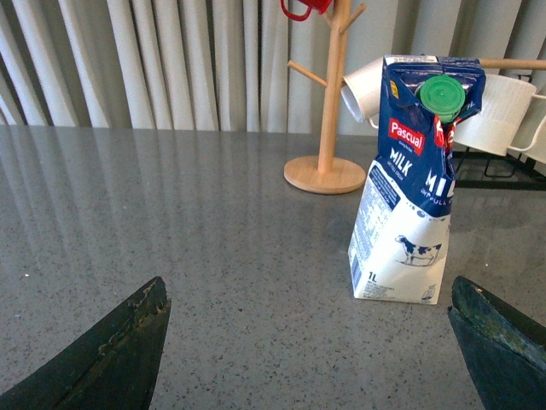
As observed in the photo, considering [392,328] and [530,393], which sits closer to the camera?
[530,393]

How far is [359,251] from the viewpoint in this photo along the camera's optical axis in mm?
319

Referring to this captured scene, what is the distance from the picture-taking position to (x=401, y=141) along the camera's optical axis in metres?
0.26

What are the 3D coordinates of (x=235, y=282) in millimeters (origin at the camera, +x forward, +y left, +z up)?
(325, 36, -69)

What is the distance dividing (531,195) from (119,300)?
586 mm

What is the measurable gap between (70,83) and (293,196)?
55.8cm

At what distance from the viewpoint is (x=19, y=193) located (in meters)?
0.46

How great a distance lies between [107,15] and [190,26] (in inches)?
6.47

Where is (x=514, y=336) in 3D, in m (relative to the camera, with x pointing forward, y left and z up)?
(0.074, -0.053, -0.028)

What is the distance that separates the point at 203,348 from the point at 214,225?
0.18 meters

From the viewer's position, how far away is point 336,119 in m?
0.49

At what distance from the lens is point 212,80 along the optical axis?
693 mm

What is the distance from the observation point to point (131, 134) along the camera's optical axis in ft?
2.29

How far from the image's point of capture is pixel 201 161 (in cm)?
58.7

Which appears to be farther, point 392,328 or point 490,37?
point 490,37

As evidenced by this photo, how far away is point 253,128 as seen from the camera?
0.74 meters

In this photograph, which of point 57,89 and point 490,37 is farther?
point 57,89

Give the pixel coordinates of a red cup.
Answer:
(319,3)
